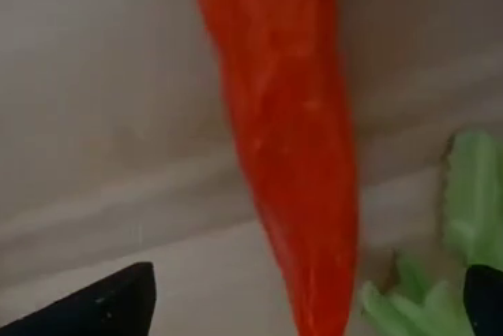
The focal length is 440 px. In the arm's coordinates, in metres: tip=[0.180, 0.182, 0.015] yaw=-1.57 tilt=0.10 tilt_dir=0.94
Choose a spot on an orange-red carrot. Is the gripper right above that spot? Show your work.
Orange-red carrot: at (284, 138)
Where the gripper would land: (319, 270)
Gap right in the image ≈ -0.009 m
Gap up in the image ≈ 0.036 m
Image right, in the arm's axes = (cos(yaw), sin(yaw)) = (cos(-1.57), sin(-1.57)) = (0.001, -1.000)
Image up, in the arm's axes = (-sin(yaw), cos(yaw)) = (1.000, 0.001)
Move = gap right * image right + gap up * image up = -0.009 * (0.001, -1.000) + 0.036 * (1.000, 0.001) = (0.036, 0.009) m
Goal = tip + move = (0.180, 0.182) + (0.036, 0.009) = (0.216, 0.191) m
Length of the move = sqrt(0.036^2 + 0.009^2) = 0.037 m
Lined up (within 0.02 m)? 0.037 >= 0.02, so no
